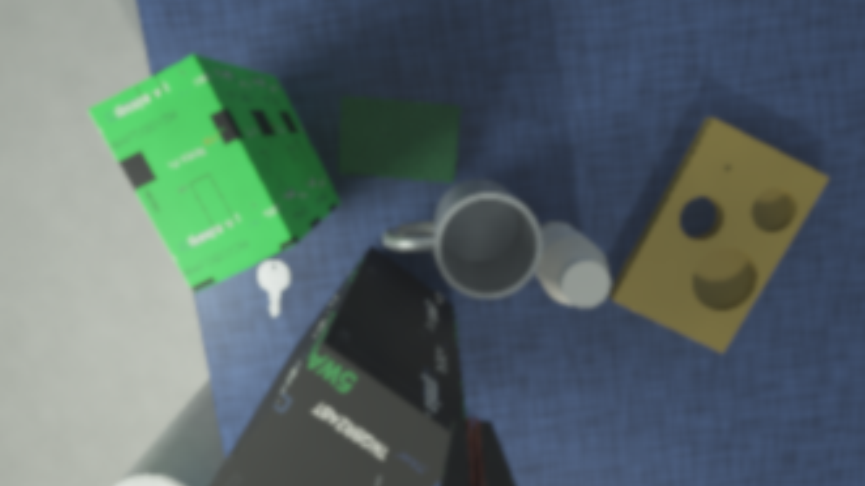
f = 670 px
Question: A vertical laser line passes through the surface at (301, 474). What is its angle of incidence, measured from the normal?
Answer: 0°

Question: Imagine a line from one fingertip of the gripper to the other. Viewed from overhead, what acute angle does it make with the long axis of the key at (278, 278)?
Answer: 71°

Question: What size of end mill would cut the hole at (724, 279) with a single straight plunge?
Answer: 5 cm

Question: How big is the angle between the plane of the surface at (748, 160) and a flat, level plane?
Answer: 0°

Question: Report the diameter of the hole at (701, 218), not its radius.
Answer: 3 cm

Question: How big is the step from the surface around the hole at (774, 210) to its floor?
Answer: 1 cm

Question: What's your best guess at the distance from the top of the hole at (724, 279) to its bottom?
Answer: 1 cm

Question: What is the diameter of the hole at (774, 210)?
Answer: 3 cm

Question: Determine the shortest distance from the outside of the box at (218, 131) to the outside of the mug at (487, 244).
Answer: 4 cm

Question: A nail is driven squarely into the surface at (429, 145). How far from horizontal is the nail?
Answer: 90°

